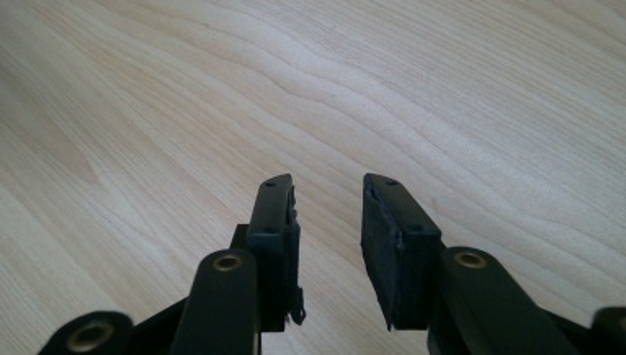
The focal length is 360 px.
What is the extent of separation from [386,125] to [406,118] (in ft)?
0.034

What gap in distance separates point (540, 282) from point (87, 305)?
222 millimetres

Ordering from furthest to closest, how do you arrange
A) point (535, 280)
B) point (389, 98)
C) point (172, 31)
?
point (172, 31), point (389, 98), point (535, 280)

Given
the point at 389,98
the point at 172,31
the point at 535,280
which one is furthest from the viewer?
the point at 172,31

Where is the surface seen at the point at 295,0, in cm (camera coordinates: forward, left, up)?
(20.8, 1.1, 10.4)

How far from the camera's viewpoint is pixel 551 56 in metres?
0.183

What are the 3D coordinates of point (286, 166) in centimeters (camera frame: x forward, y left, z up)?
(18.6, 1.4, 0.6)

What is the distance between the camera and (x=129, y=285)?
18.2cm

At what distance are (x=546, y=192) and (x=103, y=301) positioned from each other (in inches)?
8.94

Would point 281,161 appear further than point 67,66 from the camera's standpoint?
No

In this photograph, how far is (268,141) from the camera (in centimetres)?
19.1

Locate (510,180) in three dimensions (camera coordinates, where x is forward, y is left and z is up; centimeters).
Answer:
(17.2, -9.4, -0.2)

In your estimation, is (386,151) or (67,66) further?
(67,66)

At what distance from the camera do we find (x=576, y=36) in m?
0.183

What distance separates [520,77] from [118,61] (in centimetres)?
22.9

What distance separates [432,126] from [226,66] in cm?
11.9

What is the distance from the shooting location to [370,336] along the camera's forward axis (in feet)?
0.536

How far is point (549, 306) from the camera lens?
0.159 metres

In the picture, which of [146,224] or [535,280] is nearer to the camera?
[535,280]

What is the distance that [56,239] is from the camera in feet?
0.633

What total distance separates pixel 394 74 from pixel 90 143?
0.179 m

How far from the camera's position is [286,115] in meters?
0.193

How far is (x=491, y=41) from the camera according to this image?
0.618ft
